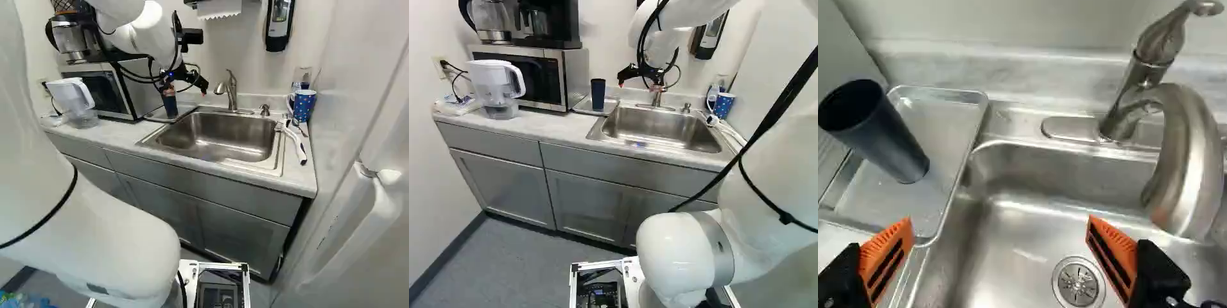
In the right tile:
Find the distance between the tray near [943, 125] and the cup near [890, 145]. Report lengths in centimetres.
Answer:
17.1 centimetres
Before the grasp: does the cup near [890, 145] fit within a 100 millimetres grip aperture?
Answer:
yes
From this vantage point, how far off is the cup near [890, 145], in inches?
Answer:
12.1 inches
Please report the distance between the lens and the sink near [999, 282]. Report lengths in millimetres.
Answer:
505 millimetres
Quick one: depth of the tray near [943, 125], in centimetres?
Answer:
46.3 centimetres
